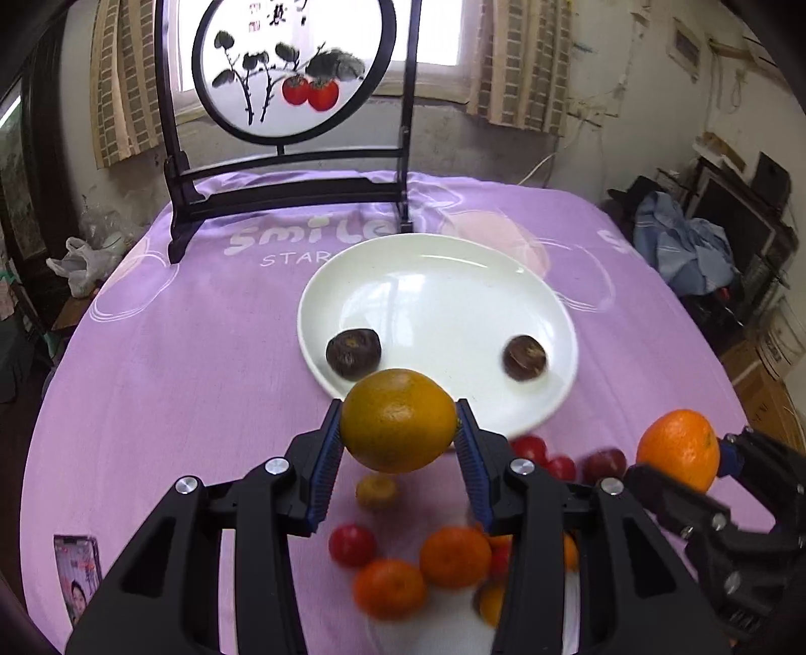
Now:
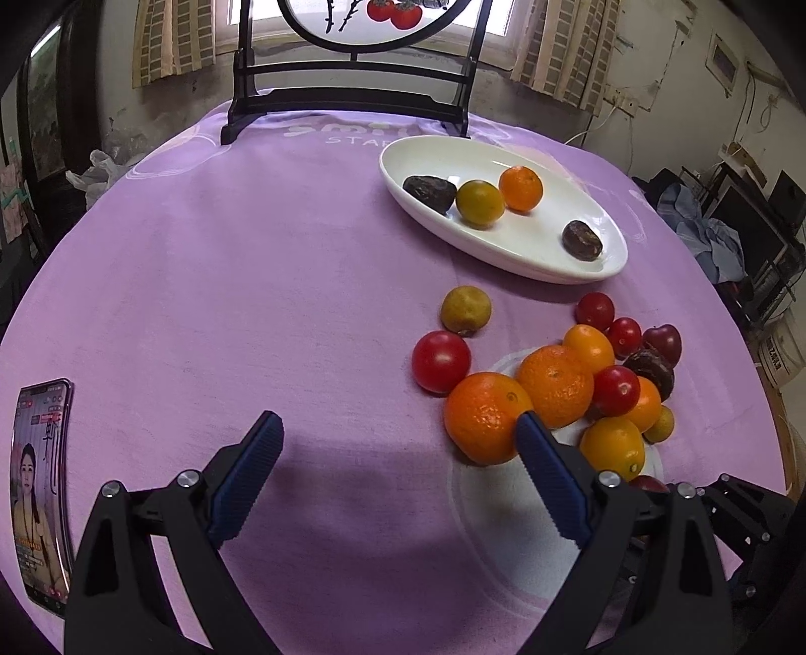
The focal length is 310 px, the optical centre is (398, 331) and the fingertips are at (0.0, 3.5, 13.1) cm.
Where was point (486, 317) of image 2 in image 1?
[396, 496]
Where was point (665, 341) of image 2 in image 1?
[608, 467]
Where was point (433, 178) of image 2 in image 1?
[355, 333]
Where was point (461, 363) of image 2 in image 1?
[367, 550]
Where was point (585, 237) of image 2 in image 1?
[525, 357]
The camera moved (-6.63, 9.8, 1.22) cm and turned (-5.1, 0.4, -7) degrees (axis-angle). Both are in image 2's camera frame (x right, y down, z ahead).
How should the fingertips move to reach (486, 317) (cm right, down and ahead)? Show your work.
Match in image 1: (396, 496)
Lens distortion: too large to triangulate
Depth by eye: about 16.9 cm
Right of the camera: about 5.0 cm
Down from the camera: about -0.8 cm
From the fingertips = (right, down, depth) - fingertips = (5.0, -0.8, 16.9) - (0.0, 3.5, 13.1) = (5.0, -4.3, 3.8) cm
Between the fingers? no
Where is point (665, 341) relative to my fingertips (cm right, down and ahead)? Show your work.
Match in image 1: (608, 467)
Lens distortion: too large to triangulate
Depth by eye: about 17.2 cm
Right of the camera: about 20.5 cm
Down from the camera: about 0.7 cm
From the fingertips = (right, down, depth) - fingertips = (20.5, 0.7, 17.2) - (0.0, 3.5, 13.1) = (20.5, -2.8, 4.1) cm
Between the fingers? no
